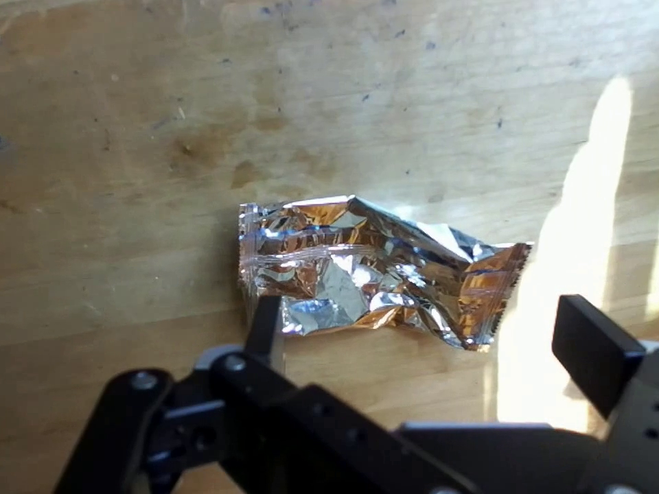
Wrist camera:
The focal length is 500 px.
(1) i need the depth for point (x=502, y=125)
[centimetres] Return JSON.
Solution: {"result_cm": 26.4}
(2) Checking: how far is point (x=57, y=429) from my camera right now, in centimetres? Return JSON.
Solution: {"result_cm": 36.2}
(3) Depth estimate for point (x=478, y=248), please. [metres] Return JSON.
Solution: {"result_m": 0.265}
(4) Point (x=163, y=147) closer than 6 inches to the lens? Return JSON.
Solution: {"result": false}
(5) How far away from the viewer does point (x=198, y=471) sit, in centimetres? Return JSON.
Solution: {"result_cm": 39.6}
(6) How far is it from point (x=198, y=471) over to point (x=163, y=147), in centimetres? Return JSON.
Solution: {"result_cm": 26.7}
